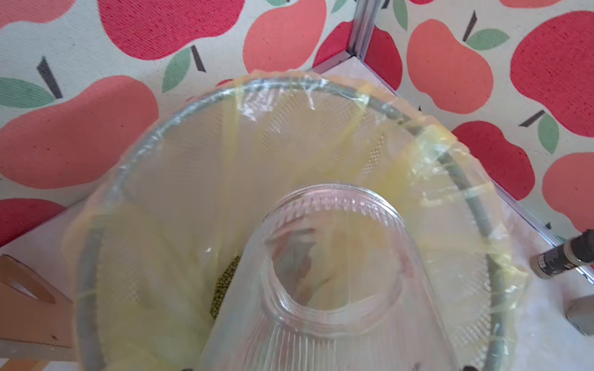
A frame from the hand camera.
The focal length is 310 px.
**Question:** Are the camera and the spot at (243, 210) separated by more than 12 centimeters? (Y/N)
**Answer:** Y

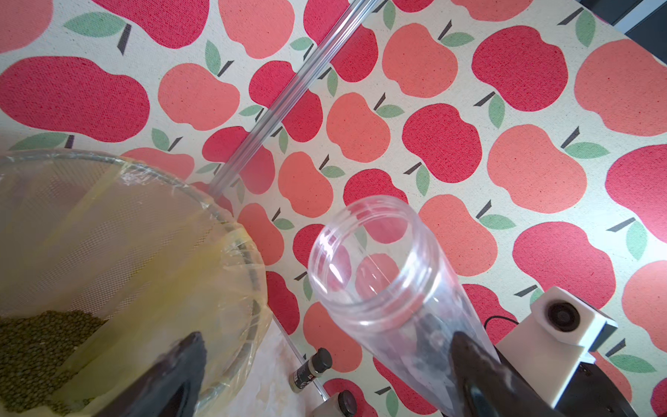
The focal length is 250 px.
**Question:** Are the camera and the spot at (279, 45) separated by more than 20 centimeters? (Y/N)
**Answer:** Y

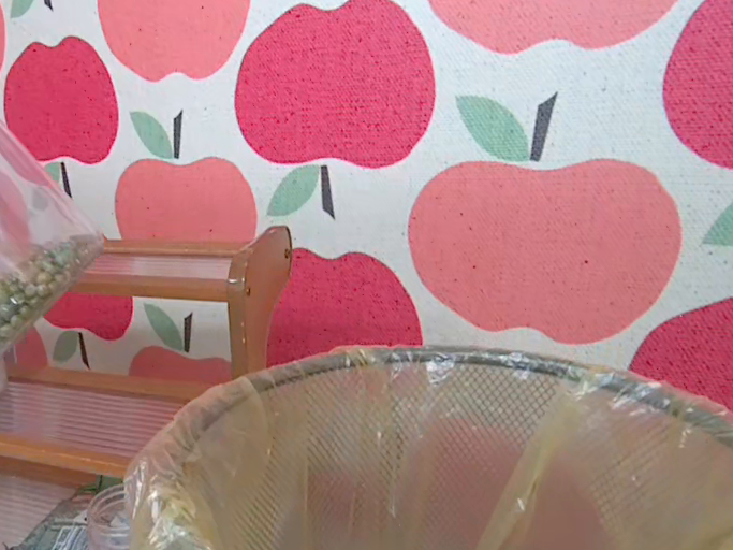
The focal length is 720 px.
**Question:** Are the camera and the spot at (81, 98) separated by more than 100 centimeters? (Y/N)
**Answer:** N

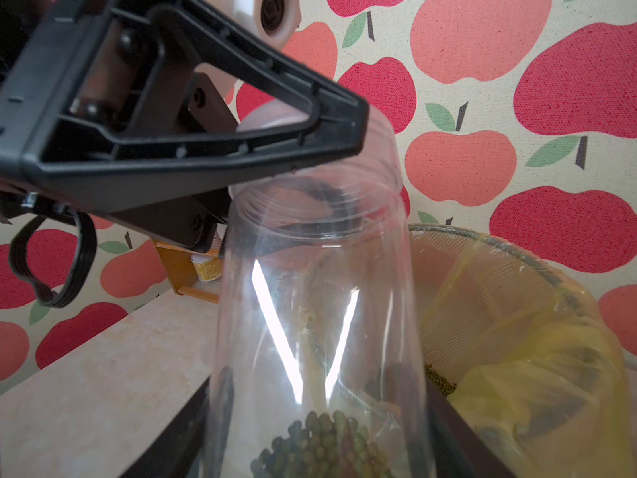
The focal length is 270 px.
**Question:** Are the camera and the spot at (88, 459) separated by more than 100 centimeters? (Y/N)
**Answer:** N

